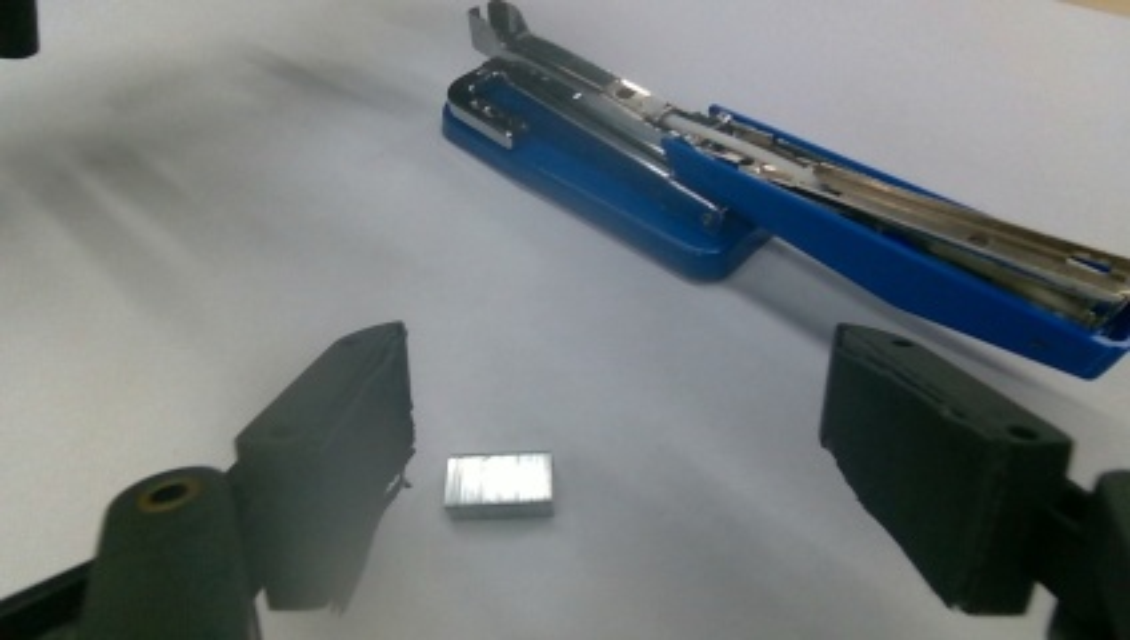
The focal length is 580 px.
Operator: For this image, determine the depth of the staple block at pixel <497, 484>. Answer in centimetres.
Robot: 13.0 centimetres
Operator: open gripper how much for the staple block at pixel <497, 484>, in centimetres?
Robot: 1.4 centimetres
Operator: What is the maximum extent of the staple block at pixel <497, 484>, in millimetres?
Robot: 24 millimetres
